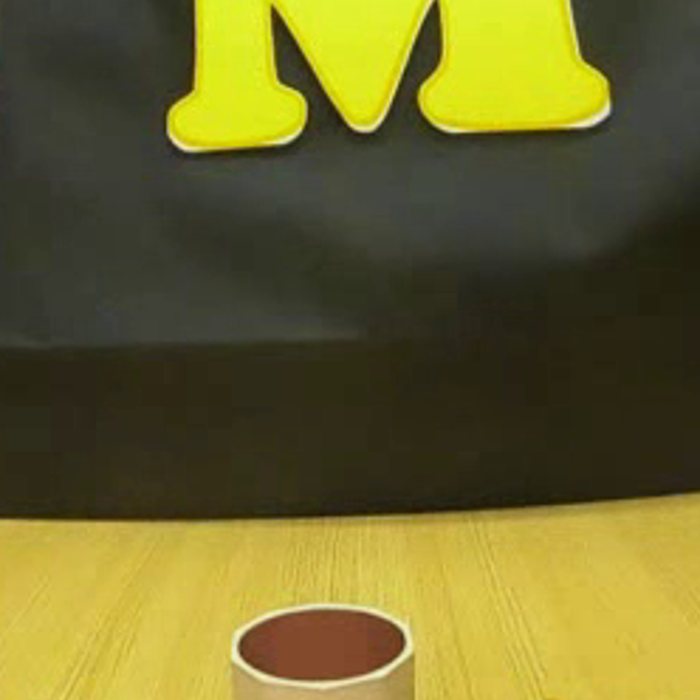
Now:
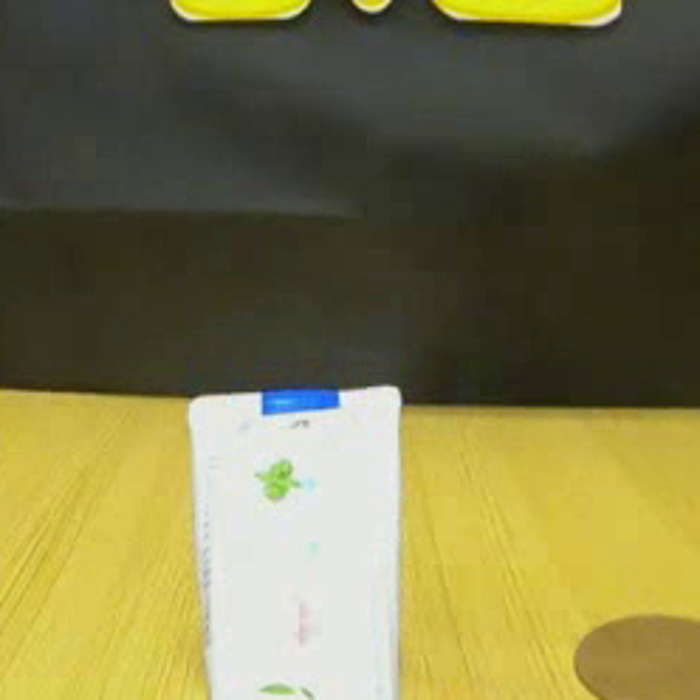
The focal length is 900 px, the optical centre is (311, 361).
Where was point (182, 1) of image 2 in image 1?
[179, 132]
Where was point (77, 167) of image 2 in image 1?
[92, 300]
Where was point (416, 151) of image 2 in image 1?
[420, 264]
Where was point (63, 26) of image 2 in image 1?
[66, 162]
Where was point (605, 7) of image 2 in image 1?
[594, 107]
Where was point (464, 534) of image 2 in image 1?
[488, 644]
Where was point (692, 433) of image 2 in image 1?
out of view
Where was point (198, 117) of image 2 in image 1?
[205, 248]
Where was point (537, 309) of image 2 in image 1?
[552, 408]
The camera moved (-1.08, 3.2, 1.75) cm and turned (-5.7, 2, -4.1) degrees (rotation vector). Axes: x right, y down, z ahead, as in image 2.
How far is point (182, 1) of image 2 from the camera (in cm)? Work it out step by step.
Match in image 1: (179, 132)
Lens distortion: too large to triangulate
Depth ≈ 62.6 cm
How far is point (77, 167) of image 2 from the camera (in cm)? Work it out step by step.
Match in image 1: (92, 300)
Lens distortion: too large to triangulate
Depth ≈ 65.7 cm
